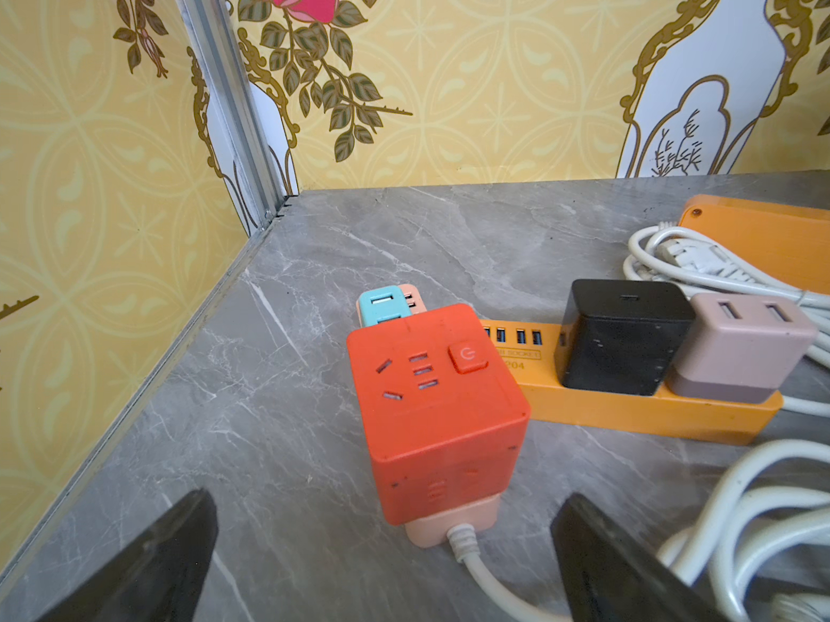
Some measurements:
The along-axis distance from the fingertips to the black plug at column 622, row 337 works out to 8.2 centimetres.
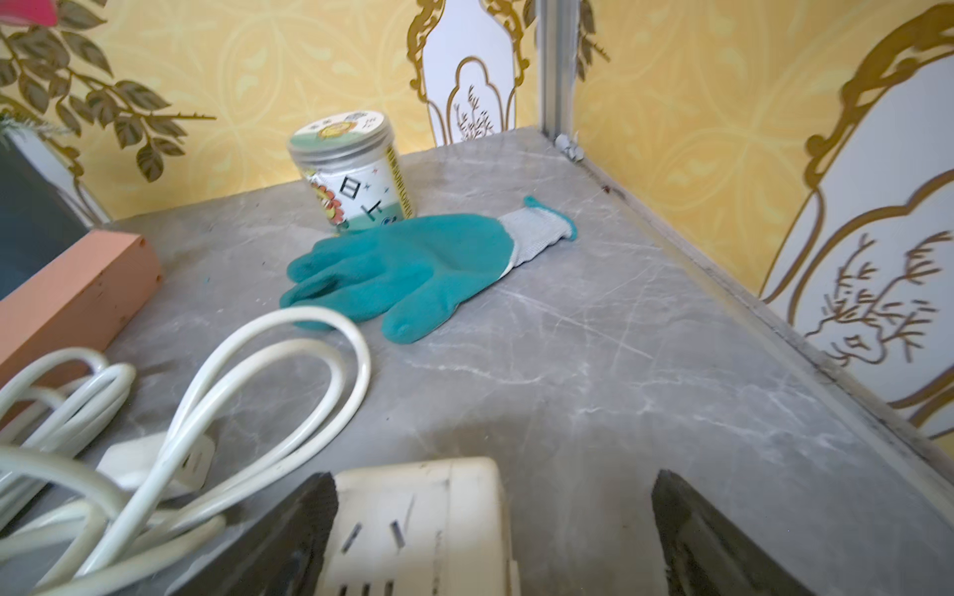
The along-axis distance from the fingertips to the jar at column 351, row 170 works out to 21.6 centimetres.
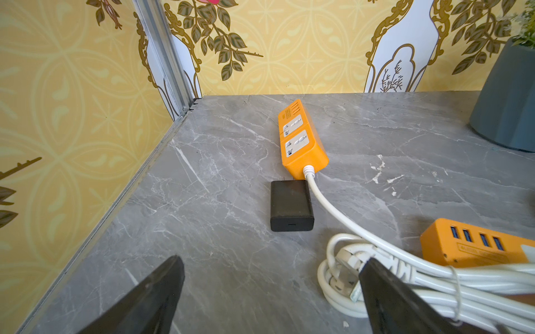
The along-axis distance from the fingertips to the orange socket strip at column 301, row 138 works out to 17.4 centimetres.
